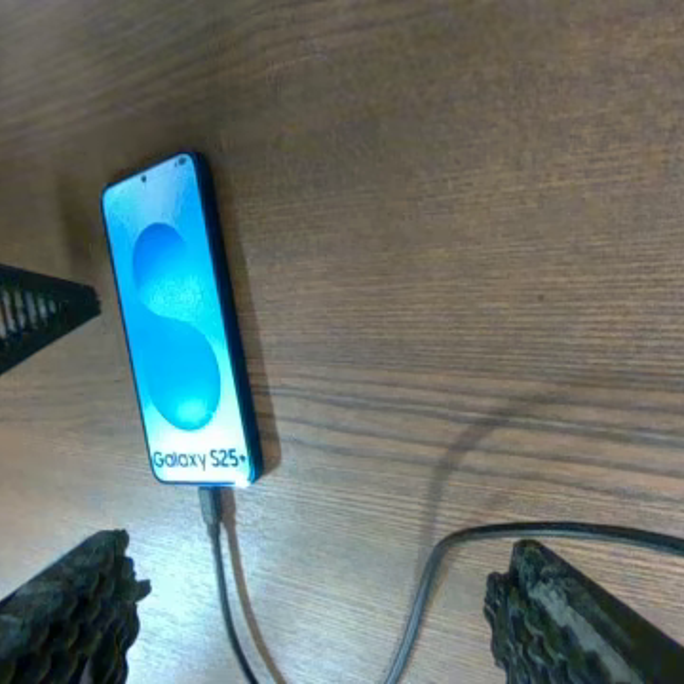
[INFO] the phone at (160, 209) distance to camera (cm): 30
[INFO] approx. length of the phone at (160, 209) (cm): 16
